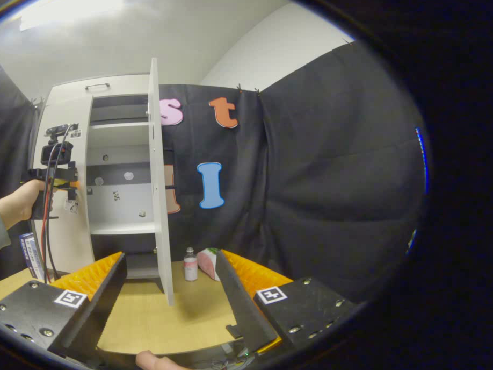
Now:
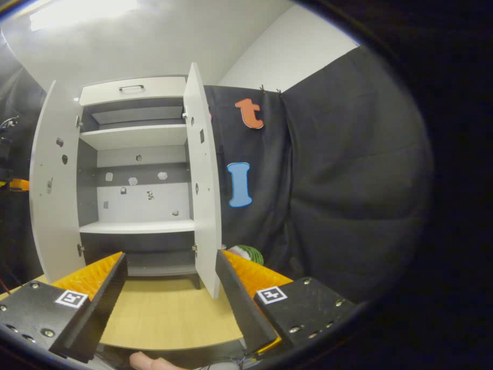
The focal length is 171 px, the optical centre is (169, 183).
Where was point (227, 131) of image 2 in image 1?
[198, 130]
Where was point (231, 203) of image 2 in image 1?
[202, 204]
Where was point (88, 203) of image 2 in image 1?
hidden
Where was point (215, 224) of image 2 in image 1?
[163, 225]
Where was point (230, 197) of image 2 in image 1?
[201, 198]
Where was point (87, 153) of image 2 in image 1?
hidden
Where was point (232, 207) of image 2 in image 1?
[202, 209]
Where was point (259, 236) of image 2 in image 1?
[233, 239]
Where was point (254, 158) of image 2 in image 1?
[227, 158]
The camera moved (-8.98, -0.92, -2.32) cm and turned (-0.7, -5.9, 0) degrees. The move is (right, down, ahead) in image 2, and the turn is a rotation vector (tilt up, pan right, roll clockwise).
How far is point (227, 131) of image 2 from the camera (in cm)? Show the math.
Match in image 1: (198, 130)
Lens distortion: too large to triangulate
Estimated depth: about 104.5 cm
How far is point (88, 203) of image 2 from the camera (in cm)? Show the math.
Match in image 1: hidden, so can't triangulate
Estimated depth: about 77.0 cm
